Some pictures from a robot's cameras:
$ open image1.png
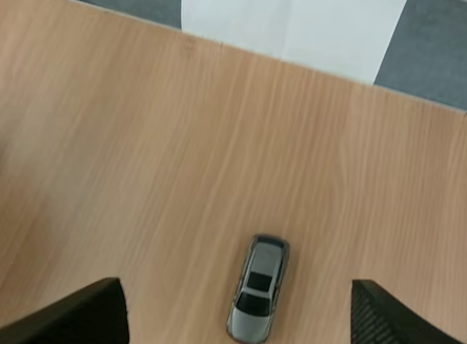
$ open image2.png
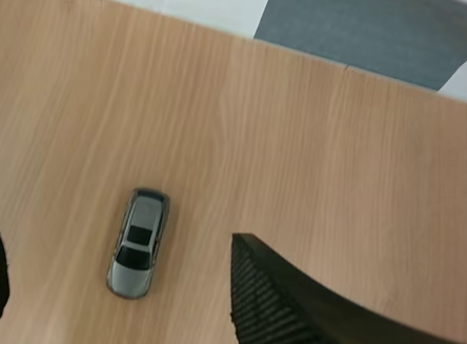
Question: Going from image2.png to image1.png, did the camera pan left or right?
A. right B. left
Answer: B. left

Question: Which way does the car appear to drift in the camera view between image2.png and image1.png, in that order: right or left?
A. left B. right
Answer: B. right

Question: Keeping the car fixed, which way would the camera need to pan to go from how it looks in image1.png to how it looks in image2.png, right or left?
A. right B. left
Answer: A. right

